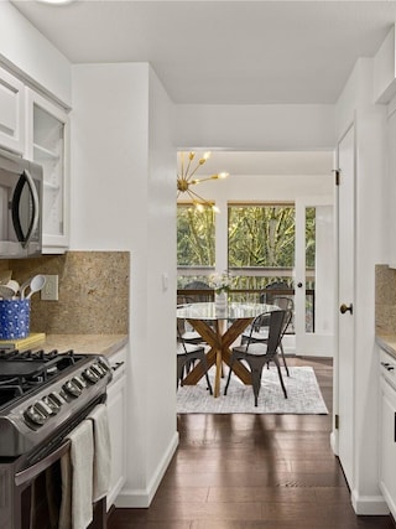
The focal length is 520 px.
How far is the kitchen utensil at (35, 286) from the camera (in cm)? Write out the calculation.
Endpoints: (21, 297), (46, 275)
Physical size ≈ 16.4 cm
Apparent size = √((46 - 21)² + (297 - 275)²) = 33 px
Distance from the camera = focal length × physical size / apparent size = 520 × 16.4 / 33 = 258.4 cm
